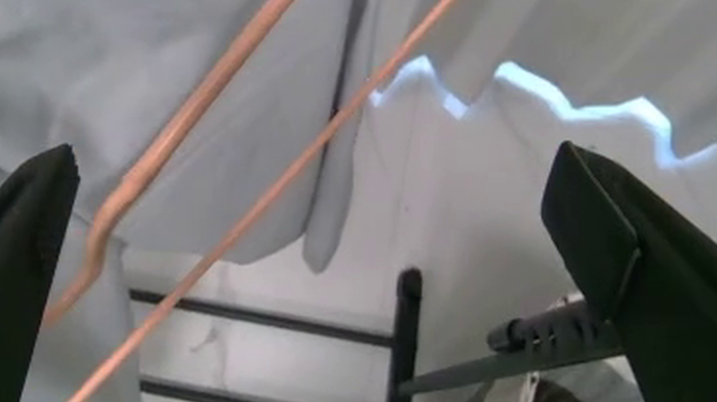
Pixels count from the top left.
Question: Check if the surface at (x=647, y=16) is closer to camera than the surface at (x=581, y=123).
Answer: Yep.

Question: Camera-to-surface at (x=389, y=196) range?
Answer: 121 cm.

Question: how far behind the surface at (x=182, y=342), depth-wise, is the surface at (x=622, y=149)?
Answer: 29 cm.

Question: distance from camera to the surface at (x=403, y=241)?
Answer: 119 cm.

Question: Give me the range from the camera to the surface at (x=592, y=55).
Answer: 120 cm.

